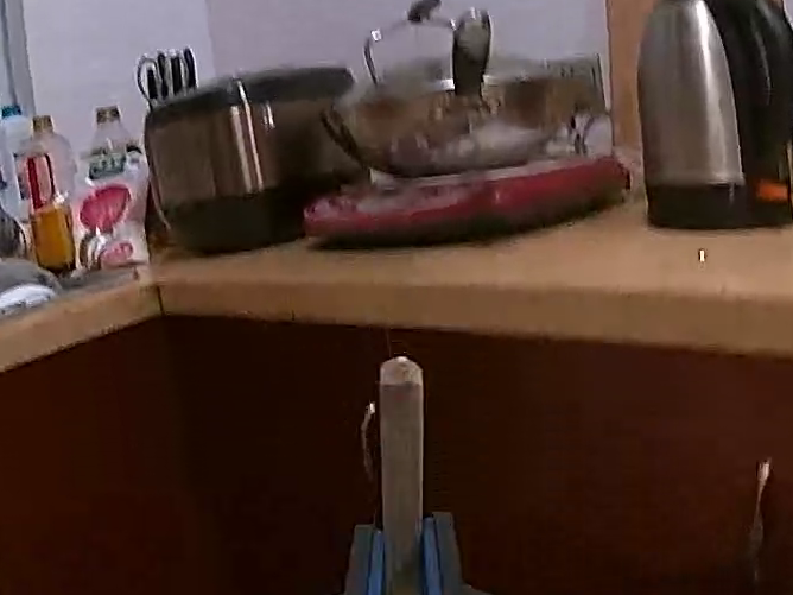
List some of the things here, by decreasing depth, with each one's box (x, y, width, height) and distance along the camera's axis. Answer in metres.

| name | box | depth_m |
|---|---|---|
| silver rice cooker | [145, 67, 221, 187] | 0.885 |
| red induction cooker | [304, 156, 325, 90] | 0.683 |

